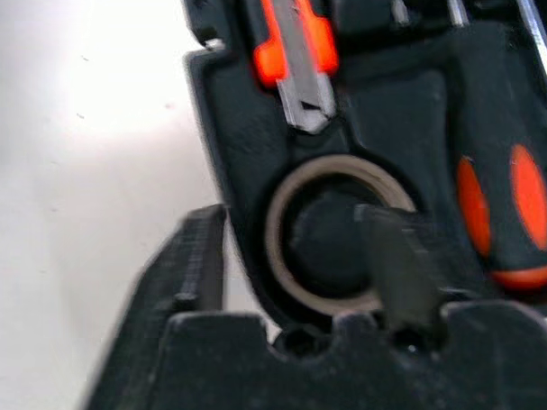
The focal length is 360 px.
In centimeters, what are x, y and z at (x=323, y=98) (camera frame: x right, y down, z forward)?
(1.7, -3.6, 12.1)

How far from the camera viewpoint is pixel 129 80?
13.4 centimetres

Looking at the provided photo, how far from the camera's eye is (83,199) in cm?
13.2

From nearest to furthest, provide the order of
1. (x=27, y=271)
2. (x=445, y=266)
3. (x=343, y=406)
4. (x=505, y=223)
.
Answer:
(x=343, y=406), (x=445, y=266), (x=505, y=223), (x=27, y=271)

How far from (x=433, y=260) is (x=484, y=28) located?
0.083 meters

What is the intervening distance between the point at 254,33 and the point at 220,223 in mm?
61

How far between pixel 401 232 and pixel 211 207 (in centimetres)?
5.2

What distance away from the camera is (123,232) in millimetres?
130

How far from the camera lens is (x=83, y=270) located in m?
0.129

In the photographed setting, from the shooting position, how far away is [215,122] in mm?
109

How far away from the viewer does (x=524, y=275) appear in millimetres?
100

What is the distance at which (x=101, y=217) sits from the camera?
131 mm

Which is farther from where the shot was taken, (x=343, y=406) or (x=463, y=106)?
(x=463, y=106)

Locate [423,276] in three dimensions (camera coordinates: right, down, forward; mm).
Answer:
(29, 14, 68)

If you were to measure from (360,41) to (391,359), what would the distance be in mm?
96

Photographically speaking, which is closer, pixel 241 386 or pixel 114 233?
pixel 241 386

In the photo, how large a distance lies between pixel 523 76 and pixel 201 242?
0.360 feet

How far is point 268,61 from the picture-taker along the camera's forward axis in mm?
108

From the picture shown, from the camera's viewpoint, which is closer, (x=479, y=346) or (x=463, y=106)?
(x=479, y=346)

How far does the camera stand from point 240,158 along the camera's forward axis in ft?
0.416

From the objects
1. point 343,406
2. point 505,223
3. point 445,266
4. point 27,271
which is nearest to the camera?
point 343,406

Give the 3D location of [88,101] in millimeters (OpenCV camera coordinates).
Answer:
(-70, -39, 134)
